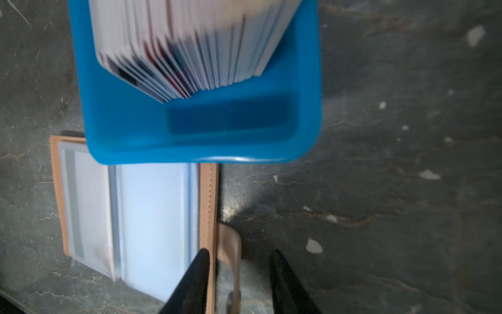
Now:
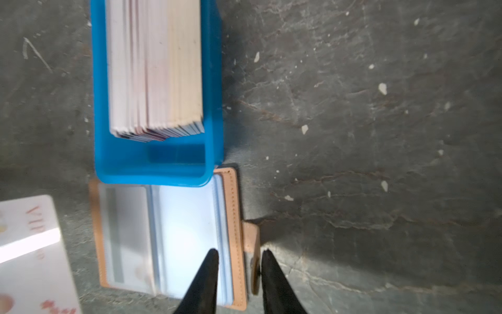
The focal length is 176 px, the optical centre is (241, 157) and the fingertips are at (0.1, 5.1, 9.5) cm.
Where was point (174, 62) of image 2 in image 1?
out of view
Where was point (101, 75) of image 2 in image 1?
out of view
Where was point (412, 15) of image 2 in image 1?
out of view
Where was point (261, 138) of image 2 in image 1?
[369, 70]
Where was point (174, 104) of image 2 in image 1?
out of view
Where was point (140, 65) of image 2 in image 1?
out of view
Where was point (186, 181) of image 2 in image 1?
[251, 153]
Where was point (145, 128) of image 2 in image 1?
[164, 41]
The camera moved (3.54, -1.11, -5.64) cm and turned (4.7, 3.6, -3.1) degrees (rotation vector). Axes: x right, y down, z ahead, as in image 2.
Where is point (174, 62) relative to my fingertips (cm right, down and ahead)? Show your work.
Same point in image 1: out of view, so can't triangulate
Depth by eye ≈ 9.8 cm
Right of the camera ≈ -3.8 cm
Down from the camera ≈ -4.9 cm
From the fingertips = (right, down, depth) - fingertips = (-3.8, -4.9, 9.8) - (0.1, 5.1, 9.5) = (-3.9, -10.0, 0.3) cm
Between the fingers? no
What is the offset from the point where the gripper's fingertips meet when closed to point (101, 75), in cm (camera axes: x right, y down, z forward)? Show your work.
Same point in image 1: out of view, so can't triangulate
Depth by eye ≈ 12.9 cm
Right of the camera ≈ -10.3 cm
Down from the camera ≈ -5.6 cm
From the fingertips = (right, down, depth) - fingertips = (-10.3, -5.6, 12.9) - (0.1, 5.1, 9.5) = (-10.4, -10.7, 3.4) cm
Between the fingers? no
